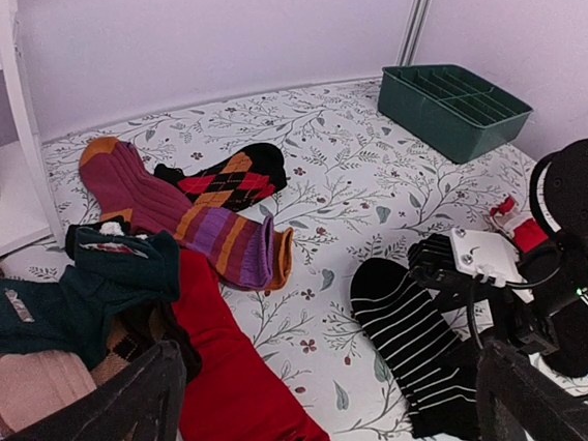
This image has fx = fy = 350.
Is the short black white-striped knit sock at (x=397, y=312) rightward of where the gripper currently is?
Yes
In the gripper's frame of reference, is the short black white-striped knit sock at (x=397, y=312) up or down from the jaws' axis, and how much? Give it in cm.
Down by 15cm
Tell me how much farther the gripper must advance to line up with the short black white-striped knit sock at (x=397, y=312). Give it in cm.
About 17cm
